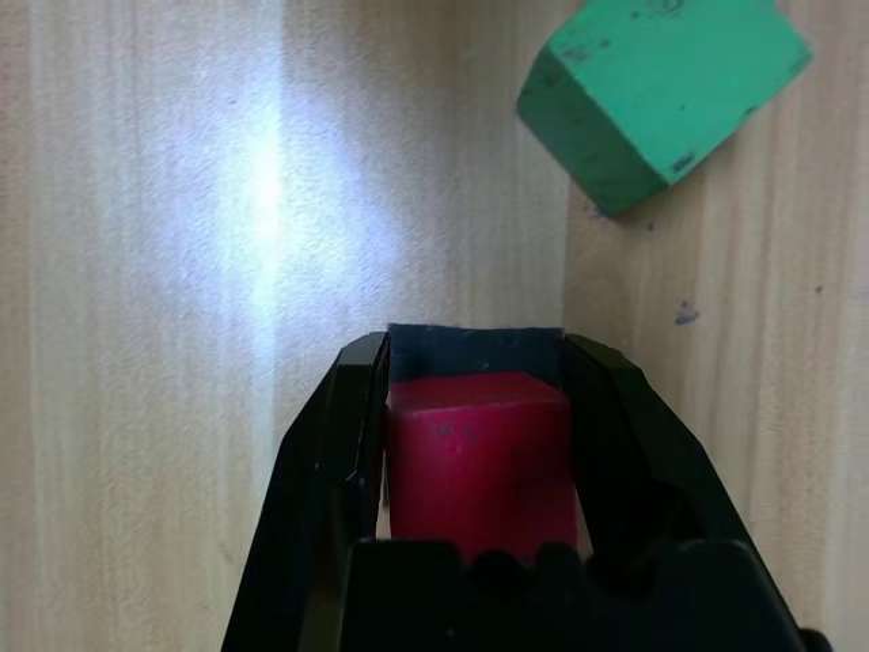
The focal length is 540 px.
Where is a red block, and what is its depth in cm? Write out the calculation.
Location: (478, 444)
Endpoints: (390, 471), (568, 463)
Size in the image = sqrt((568 - 390)^2 + (471 - 463)^2) = 178 px
Real size ≈ 3.7 cm
Depth = focal length * real size / size in the image = 540 * 3.7 / 178 = 11.2 cm
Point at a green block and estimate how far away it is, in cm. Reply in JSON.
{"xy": [641, 84], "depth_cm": 10.8}
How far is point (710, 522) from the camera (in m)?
0.075
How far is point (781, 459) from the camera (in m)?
0.152
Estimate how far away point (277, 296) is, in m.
0.148
